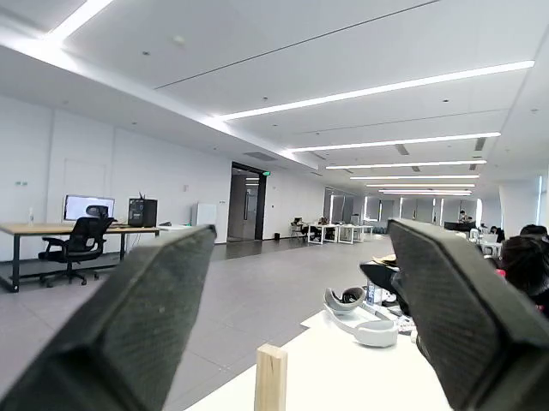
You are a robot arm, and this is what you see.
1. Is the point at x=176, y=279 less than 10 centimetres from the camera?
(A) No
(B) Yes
B
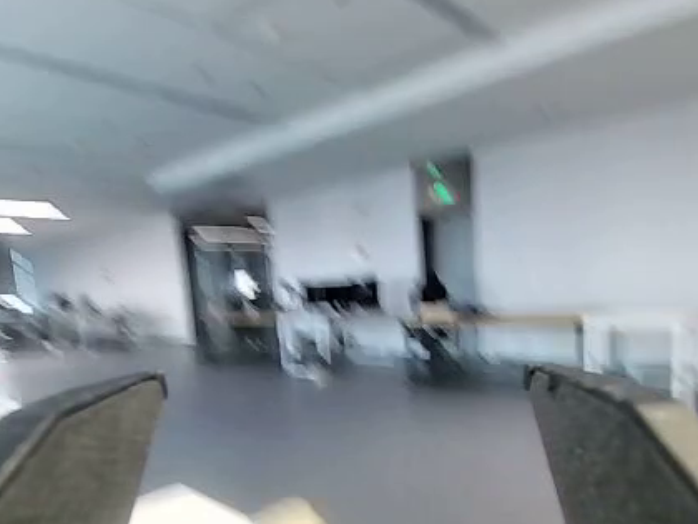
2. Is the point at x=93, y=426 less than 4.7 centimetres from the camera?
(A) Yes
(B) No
B
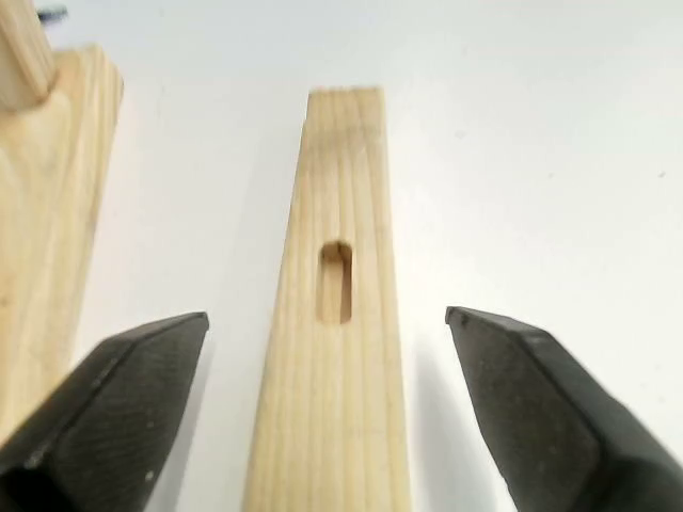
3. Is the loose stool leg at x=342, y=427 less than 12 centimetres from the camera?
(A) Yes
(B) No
A
